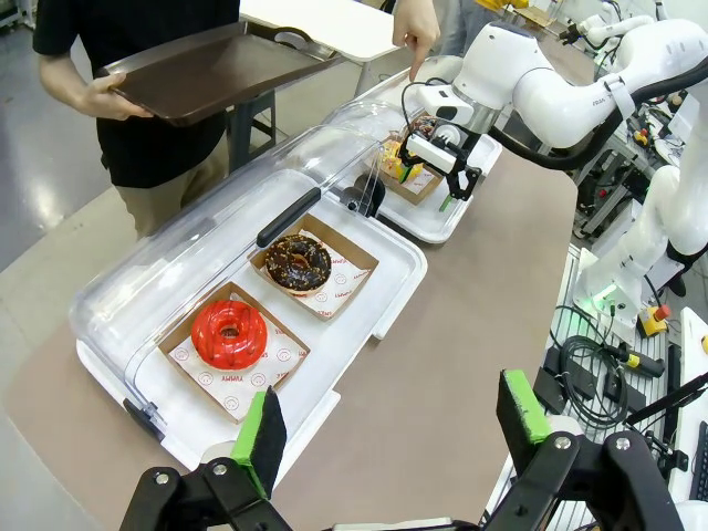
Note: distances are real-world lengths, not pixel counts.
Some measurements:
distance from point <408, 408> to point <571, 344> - 23.5 inches
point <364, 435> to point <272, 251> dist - 11.6 inches
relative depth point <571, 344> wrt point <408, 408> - 13.8 inches
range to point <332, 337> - 22.2 inches
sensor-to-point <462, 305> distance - 28.3 inches
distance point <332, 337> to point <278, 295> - 3.8 inches
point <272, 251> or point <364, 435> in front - point <364, 435>
